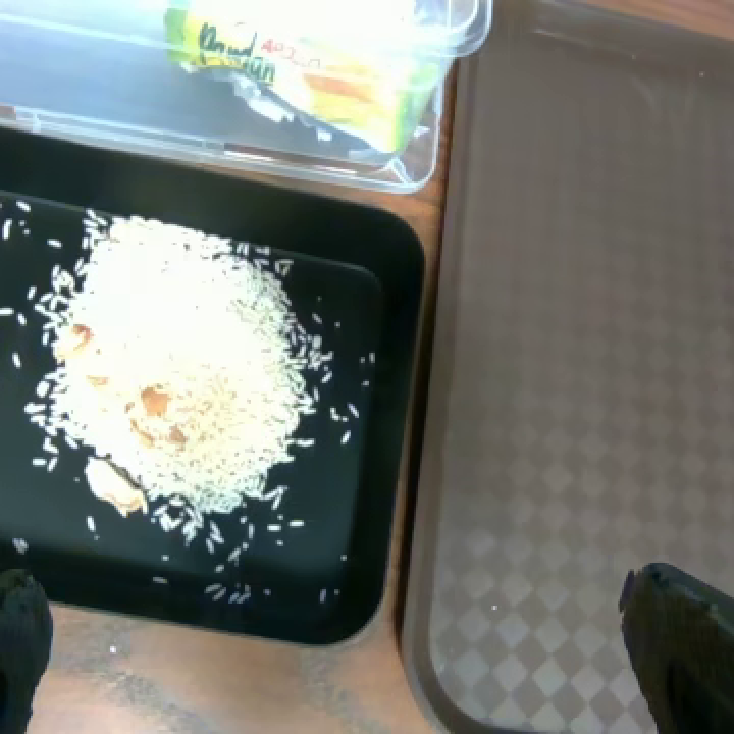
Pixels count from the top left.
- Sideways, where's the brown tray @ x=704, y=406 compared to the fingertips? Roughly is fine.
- Roughly 19 cm right for the brown tray.
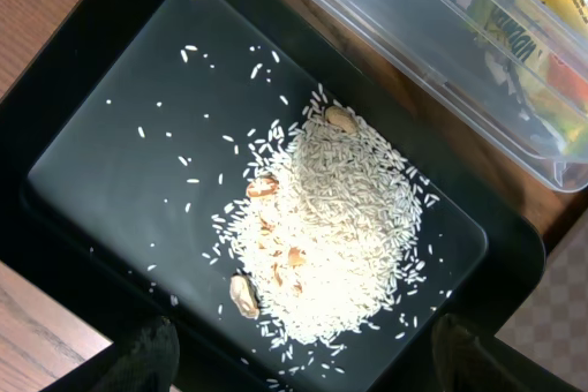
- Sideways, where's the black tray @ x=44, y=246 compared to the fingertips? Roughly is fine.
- Roughly 15 cm left for the black tray @ x=44, y=246.
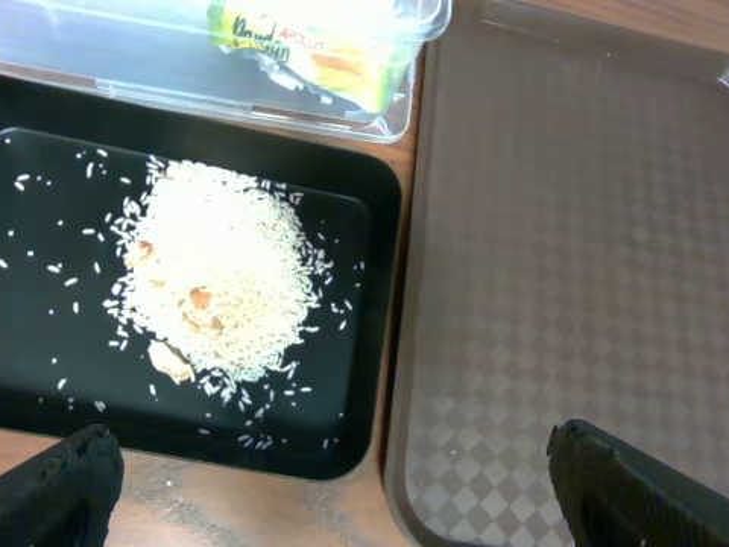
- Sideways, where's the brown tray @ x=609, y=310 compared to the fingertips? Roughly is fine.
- Roughly 19 cm right for the brown tray.
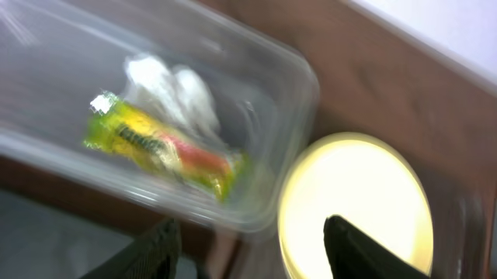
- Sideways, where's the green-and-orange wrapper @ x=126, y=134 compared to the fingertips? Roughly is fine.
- Roughly 10 cm left for the green-and-orange wrapper.
